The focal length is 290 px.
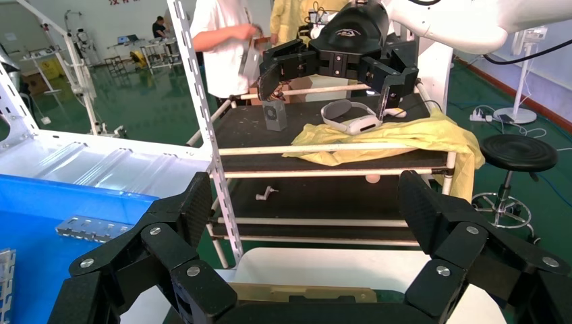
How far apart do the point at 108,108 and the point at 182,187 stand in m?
4.297

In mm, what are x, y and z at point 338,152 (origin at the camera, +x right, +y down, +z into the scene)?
(197, -49, 1125)

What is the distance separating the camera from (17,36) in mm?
4437

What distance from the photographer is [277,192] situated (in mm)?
1614

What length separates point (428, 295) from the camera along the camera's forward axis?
7.6cm

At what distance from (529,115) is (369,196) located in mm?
2686

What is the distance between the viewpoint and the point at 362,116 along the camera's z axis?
4.357 feet

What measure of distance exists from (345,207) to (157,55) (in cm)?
526.9

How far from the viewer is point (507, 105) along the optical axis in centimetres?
345.0

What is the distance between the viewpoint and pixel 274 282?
728 mm

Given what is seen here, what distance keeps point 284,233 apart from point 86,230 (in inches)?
38.29

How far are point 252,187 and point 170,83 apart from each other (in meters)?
4.166

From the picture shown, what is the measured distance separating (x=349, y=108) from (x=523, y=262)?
1.410 m

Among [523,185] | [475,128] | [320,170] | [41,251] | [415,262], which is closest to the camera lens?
[41,251]

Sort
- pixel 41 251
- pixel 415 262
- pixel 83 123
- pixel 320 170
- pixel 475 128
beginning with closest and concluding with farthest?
pixel 41 251
pixel 415 262
pixel 320 170
pixel 475 128
pixel 83 123

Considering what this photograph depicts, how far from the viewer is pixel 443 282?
80 millimetres

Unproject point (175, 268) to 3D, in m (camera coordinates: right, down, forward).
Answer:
(-0.033, 0.031, 0.088)

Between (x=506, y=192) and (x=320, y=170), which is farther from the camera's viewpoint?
(x=506, y=192)

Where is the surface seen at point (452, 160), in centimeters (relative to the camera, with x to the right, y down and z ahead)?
(59.8, -1.7, 105.1)

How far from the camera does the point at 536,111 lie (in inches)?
125.20

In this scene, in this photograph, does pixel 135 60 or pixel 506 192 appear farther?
pixel 135 60

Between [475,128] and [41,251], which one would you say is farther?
[475,128]

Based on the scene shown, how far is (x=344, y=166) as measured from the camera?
3.729ft
